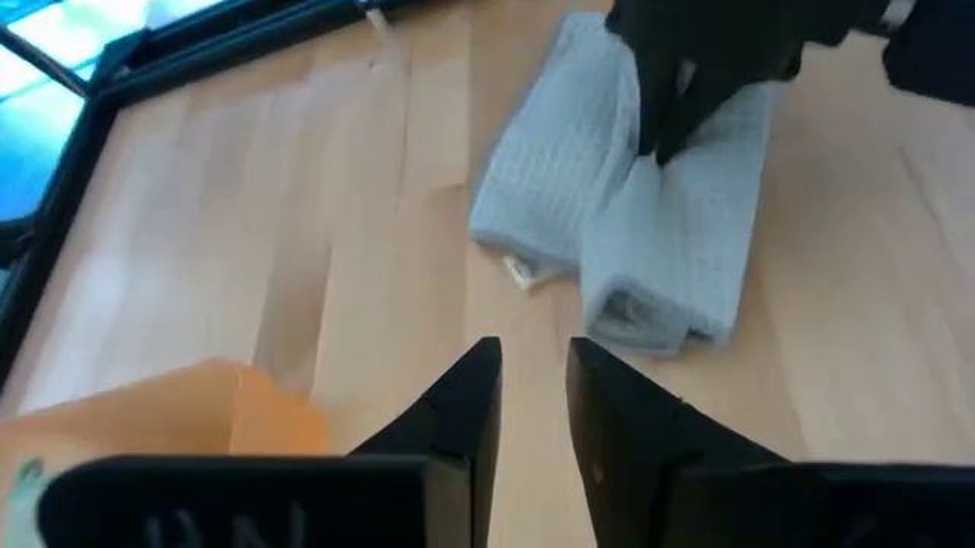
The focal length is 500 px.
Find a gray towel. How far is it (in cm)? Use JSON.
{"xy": [604, 218], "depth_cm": 24.5}
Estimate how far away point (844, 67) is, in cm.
25.4
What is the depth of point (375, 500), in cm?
3.4
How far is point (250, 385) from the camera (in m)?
0.223
